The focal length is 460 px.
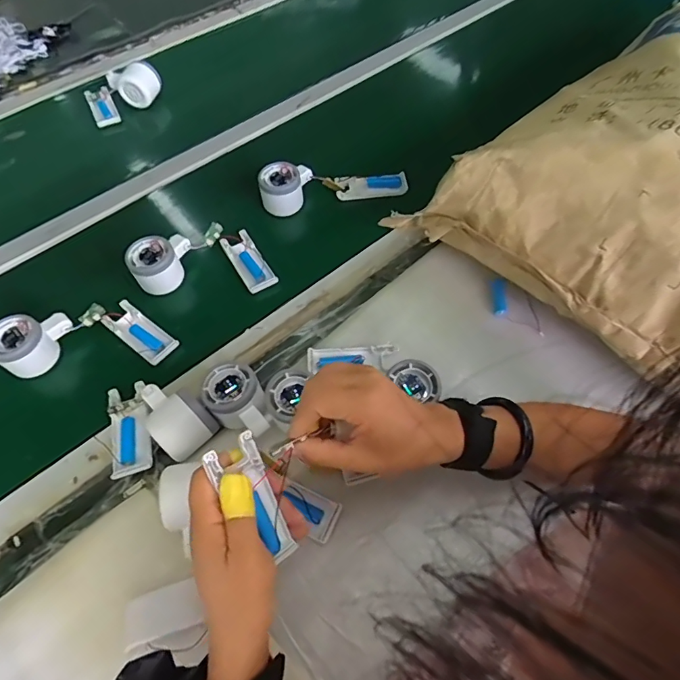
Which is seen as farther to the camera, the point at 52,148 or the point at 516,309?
the point at 52,148

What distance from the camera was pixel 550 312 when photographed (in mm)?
536

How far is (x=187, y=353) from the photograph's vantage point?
568mm

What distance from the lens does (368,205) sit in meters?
0.694

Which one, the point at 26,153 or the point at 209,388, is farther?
the point at 26,153

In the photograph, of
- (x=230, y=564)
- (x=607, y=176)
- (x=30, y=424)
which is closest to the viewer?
(x=230, y=564)

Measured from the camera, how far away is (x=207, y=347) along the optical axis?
574 millimetres

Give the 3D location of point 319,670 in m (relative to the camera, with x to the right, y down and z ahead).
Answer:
(-0.017, 0.280, 0.390)

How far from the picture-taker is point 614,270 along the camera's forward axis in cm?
42.3

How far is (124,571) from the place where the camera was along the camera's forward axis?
421mm

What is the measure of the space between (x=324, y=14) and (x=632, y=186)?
0.931 metres

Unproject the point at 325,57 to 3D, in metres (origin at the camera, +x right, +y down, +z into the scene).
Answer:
(-0.035, -0.687, 1.120)

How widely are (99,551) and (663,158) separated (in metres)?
0.628

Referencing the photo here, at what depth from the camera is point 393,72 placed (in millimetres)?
1472

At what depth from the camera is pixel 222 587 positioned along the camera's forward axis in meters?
0.296

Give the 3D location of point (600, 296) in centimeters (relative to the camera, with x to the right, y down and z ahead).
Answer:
(24.8, -4.2, 43.9)

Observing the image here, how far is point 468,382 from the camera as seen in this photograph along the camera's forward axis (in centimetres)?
55.9

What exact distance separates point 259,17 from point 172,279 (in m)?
0.692

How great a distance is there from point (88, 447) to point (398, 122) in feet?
4.822

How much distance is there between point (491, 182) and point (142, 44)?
0.810m

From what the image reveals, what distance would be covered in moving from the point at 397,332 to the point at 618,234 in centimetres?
25.3

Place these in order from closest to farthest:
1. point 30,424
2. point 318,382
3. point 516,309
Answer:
point 318,382, point 516,309, point 30,424

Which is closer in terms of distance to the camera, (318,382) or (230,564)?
(230,564)
